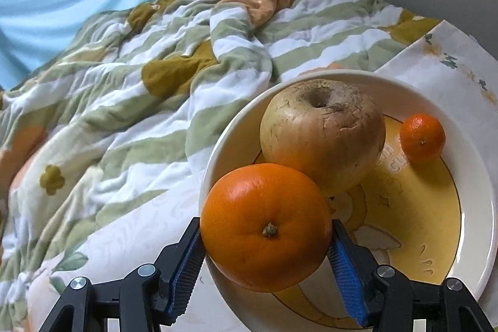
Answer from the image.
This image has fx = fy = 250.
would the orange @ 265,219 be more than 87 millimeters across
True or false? false
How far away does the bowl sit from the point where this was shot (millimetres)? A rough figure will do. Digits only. 144
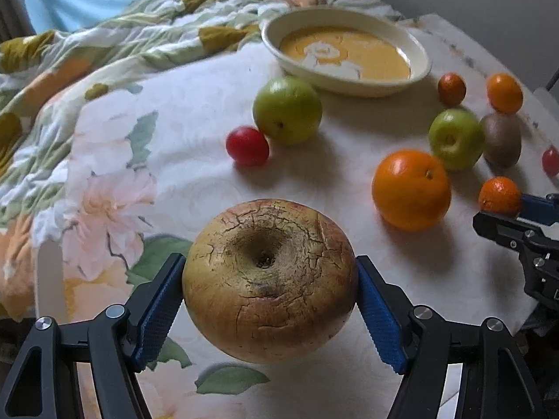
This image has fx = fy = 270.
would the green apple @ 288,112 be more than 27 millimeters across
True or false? true
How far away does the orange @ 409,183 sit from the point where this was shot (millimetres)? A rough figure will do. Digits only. 151
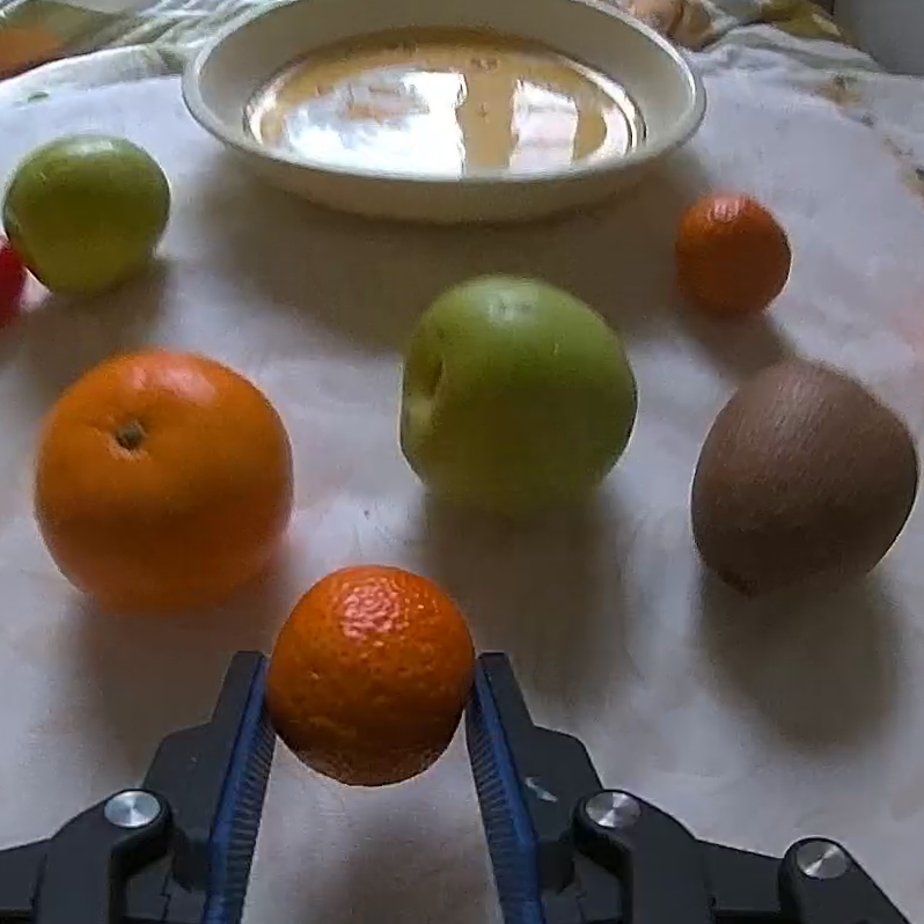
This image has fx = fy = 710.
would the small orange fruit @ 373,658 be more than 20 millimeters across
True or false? true
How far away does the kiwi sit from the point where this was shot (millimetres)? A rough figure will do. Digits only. 127
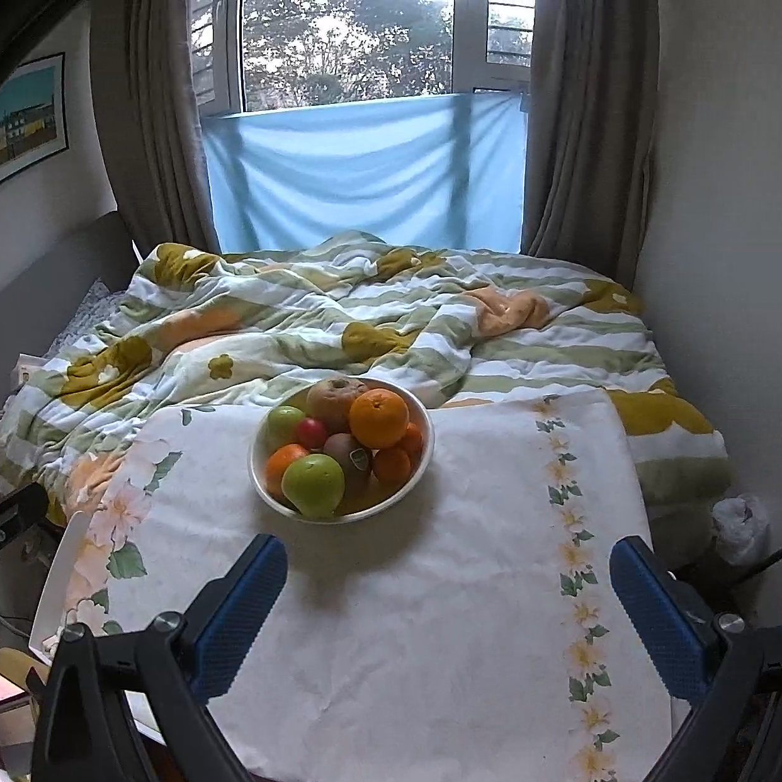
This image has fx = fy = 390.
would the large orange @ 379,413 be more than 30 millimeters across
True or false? true
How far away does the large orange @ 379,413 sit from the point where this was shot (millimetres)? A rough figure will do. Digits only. 364
